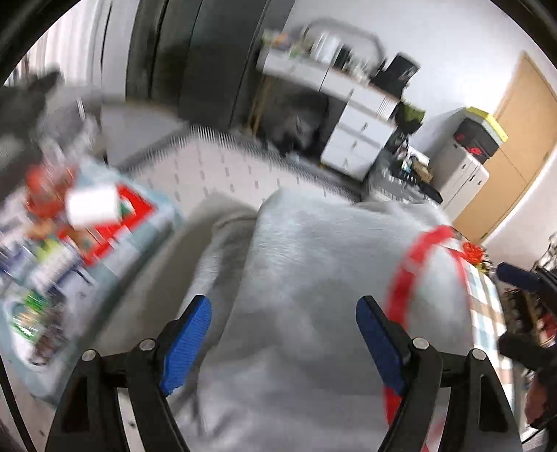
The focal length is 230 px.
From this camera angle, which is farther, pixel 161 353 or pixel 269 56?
pixel 269 56

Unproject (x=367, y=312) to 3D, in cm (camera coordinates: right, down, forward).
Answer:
(4.2, 4.1, 9.6)

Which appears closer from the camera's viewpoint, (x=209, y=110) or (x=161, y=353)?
(x=161, y=353)

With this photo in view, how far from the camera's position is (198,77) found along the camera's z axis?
4.257 feet

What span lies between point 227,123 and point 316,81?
0.68 meters

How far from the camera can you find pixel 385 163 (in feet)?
3.78

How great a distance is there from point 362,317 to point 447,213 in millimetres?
1686

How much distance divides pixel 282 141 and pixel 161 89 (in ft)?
3.85

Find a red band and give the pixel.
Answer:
[411, 269]

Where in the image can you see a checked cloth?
(484, 309)

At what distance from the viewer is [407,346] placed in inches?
2.58

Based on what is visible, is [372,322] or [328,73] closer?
[372,322]

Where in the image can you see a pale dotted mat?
(246, 167)

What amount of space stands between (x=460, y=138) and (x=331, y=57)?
1046 mm

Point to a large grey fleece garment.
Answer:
(312, 255)

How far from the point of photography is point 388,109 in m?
1.12

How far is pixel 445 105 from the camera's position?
1.23 m

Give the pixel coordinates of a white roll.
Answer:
(93, 207)

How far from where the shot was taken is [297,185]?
1.37m

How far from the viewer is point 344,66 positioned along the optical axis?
43.40 inches

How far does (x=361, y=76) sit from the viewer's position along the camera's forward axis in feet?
3.58

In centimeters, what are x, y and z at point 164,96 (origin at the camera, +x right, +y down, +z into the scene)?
(-97.5, -112.8, 152.4)
